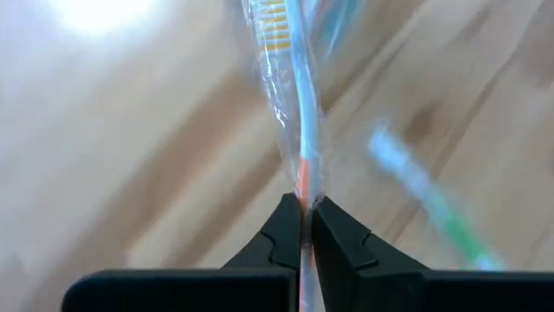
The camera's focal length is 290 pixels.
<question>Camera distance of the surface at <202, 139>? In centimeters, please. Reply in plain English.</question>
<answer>The depth of the surface at <202, 139> is 21.8 cm.</answer>
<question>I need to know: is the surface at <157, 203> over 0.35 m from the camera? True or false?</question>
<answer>False.</answer>
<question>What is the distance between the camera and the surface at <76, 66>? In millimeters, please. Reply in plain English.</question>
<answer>In camera coordinates, the surface at <76, 66> has a depth of 235 mm.</answer>
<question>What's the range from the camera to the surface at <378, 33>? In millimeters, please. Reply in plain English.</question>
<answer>The camera is separated from the surface at <378, 33> by 251 mm.</answer>
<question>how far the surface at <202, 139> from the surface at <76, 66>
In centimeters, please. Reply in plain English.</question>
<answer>The real-world distance between the surface at <202, 139> and the surface at <76, 66> is approximately 12.6 cm.</answer>
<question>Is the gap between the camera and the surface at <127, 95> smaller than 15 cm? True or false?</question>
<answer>False.</answer>
